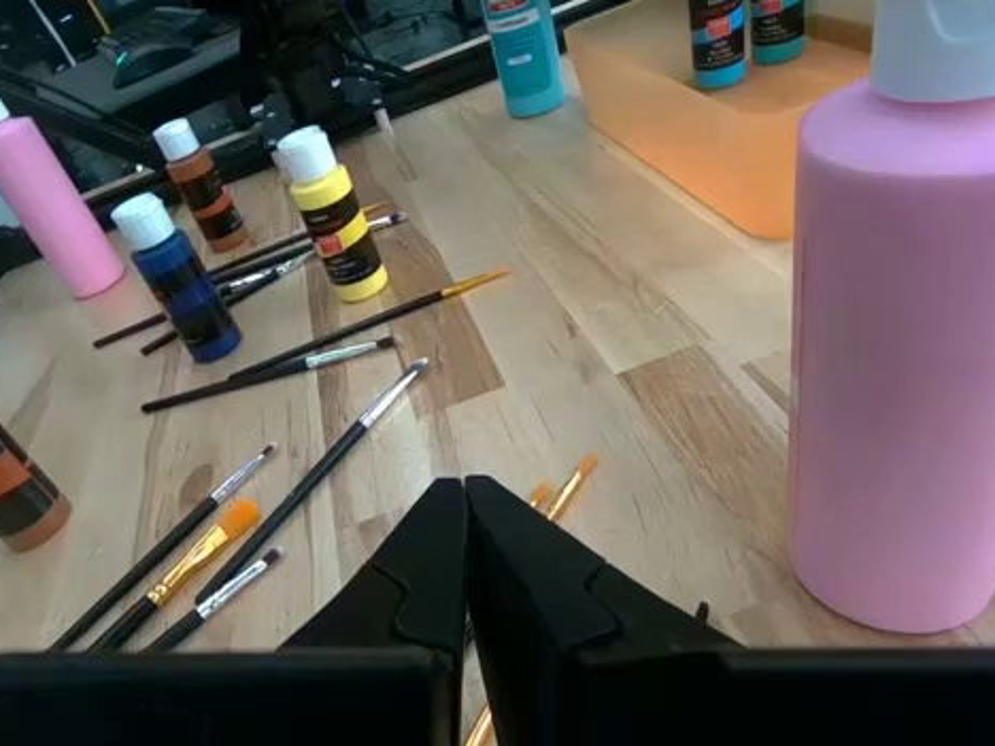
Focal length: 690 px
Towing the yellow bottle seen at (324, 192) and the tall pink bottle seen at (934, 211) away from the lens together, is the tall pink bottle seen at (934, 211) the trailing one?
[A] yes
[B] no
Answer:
A
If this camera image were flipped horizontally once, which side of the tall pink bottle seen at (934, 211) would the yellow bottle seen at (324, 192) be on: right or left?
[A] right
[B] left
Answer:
A
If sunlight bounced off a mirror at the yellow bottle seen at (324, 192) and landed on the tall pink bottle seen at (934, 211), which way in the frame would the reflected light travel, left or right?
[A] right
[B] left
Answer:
A
